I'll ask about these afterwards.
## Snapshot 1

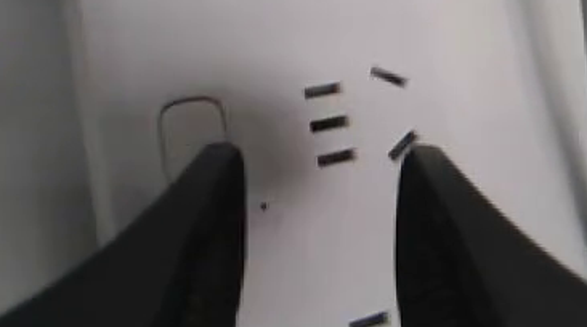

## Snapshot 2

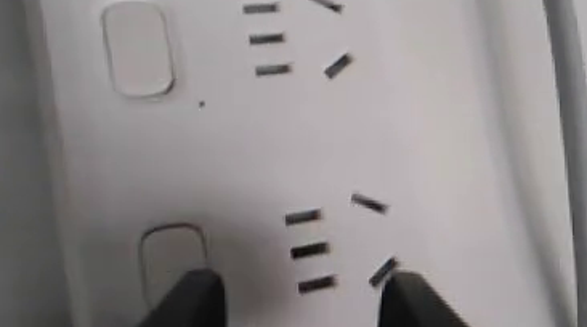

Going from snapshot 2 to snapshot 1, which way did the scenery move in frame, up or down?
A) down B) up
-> B
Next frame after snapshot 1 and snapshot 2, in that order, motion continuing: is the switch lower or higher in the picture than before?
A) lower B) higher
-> A
